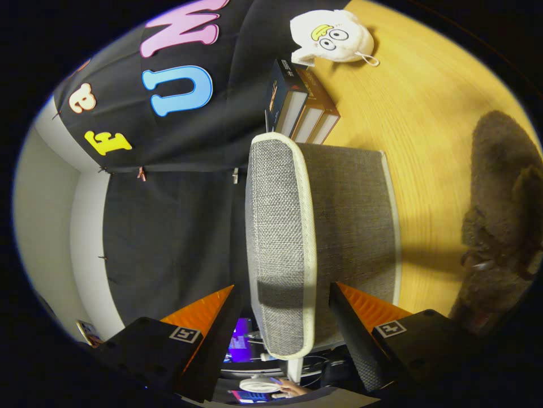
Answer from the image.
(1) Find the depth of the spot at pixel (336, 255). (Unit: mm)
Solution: around 171 millimeters
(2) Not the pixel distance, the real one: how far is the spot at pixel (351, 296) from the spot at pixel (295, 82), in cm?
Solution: around 38.6 centimeters
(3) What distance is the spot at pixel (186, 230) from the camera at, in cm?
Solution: around 104.6 centimeters
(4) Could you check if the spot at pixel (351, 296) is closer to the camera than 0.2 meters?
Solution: yes
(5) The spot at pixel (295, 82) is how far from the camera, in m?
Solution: around 0.281 meters
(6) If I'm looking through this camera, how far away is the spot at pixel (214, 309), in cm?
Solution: around 10.0 centimeters
